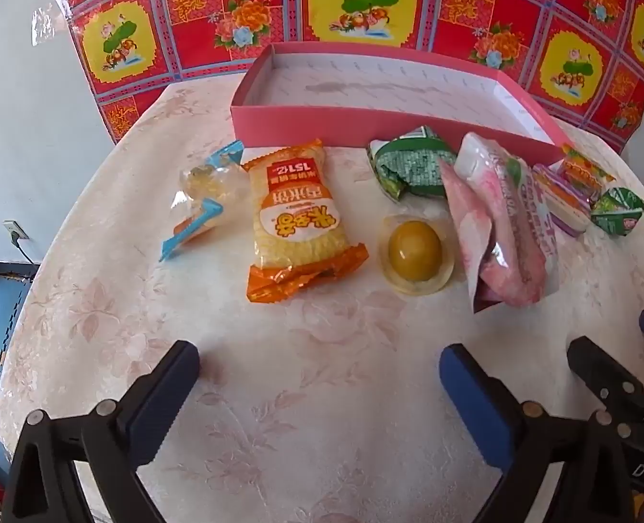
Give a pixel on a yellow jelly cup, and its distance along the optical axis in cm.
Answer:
(415, 250), 12.6 cm

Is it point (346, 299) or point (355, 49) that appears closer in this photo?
point (346, 299)

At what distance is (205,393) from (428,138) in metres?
0.17

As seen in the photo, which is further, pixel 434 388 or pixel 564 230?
pixel 564 230

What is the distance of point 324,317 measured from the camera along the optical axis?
0.406 ft

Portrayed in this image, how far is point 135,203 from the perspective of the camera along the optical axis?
15.8 centimetres

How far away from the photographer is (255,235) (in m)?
0.12

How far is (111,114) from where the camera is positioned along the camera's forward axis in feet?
1.00

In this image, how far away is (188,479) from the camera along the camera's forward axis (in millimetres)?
82

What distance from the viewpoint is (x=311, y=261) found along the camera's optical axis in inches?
4.62

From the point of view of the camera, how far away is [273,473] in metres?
0.09

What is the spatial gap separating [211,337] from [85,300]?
0.08 meters

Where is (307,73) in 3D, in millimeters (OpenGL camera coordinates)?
(-15, 202, -267)

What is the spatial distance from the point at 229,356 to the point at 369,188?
119 millimetres

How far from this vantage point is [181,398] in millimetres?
89

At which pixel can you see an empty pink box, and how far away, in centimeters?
(367, 119), 16.9 centimeters

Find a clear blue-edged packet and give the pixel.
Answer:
[208,196]

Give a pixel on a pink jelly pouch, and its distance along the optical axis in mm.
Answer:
[503,226], 92 mm

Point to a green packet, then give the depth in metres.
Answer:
[409, 165], 0.146 metres

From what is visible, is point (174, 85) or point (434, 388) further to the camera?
point (174, 85)

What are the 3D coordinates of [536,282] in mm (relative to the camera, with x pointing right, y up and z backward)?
(83, -8, -91)

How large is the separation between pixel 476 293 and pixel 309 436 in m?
0.08

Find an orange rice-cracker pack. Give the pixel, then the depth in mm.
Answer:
[297, 217], 125 mm
